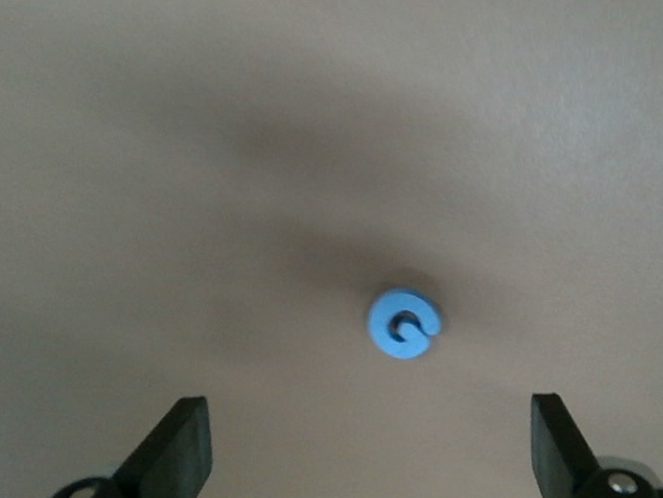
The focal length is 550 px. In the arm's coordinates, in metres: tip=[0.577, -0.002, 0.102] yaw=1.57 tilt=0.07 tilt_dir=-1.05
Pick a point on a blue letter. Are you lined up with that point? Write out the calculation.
Blue letter: at (403, 323)
Spot straight below the gripper: (394, 302)
Error right in the picture ≈ 0.004 m
Error up in the picture ≈ -0.010 m
Picture right, in the arm's axes = (cos(yaw), sin(yaw)) = (cos(1.57), sin(1.57)) = (0.001, 1.000)
Picture up, in the arm's axes = (-sin(yaw), cos(yaw)) = (-1.000, 0.001)
Move = error right × picture right + error up × picture up = 0.004 × (0.001, 1.000) + (-0.010) × (-1.000, 0.001) = (0.010, 0.004) m
Target = tip + move = (0.577, -0.002) + (0.010, 0.004) = (0.587, 0.002) m
Distance to move = √(0.010² + 0.004²) = 0.011 m
Lined up (within 0.02 m)? 0.011 < 0.02, so yes
